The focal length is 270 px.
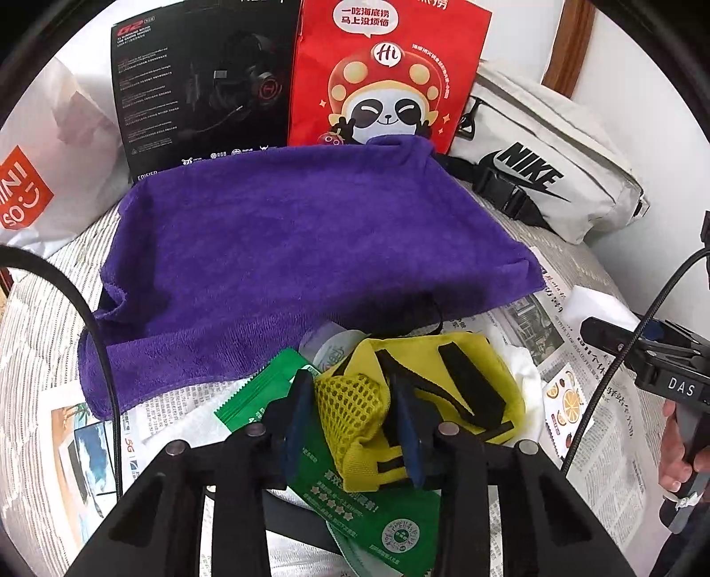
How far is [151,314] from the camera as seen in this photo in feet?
0.511

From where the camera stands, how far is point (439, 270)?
8.57 inches

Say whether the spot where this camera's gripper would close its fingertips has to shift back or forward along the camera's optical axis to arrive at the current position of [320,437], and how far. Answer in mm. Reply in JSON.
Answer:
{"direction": "back", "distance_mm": 21}

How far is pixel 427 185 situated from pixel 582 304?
21.2 cm

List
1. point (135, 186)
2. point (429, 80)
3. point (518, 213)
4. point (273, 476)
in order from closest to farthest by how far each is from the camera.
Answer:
point (273, 476), point (135, 186), point (429, 80), point (518, 213)

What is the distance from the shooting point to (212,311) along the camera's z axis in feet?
0.552

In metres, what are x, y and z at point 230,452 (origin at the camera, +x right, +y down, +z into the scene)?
(-0.034, 0.040, 0.063)

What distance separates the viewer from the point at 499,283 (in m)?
0.189

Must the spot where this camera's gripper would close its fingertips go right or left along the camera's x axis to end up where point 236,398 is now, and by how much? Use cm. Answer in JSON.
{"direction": "left", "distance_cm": 5.5}

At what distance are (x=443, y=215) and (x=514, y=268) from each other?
107 millimetres

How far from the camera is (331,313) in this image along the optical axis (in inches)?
5.74

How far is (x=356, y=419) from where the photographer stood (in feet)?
0.324

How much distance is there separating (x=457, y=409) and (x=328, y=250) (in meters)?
0.151

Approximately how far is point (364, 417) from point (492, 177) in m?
0.356

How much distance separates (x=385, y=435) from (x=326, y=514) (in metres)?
0.044

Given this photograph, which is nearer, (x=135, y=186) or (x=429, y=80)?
(x=135, y=186)

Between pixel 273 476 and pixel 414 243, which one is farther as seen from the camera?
pixel 414 243

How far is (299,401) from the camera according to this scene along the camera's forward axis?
96 millimetres

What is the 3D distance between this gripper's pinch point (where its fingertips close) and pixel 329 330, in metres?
0.029

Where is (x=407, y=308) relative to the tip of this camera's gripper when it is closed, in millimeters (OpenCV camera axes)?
(34, -35, 32)

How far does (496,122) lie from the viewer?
0.891ft

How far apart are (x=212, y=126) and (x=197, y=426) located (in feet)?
0.991

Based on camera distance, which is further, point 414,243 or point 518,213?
point 518,213

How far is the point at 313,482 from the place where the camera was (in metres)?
0.098

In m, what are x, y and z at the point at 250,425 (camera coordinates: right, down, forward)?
(-0.032, 0.037, 0.076)

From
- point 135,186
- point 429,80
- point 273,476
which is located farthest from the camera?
point 429,80

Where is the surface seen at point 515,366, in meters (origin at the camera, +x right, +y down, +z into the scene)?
(0.103, 0.036, 0.145)
